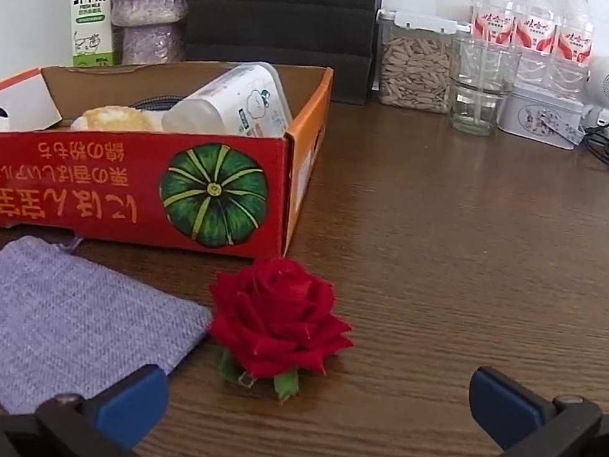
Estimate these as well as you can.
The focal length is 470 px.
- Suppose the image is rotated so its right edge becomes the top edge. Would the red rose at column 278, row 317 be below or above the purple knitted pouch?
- above
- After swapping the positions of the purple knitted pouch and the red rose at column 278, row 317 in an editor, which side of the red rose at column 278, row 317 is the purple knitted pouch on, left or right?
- right
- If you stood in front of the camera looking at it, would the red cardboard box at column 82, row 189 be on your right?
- yes
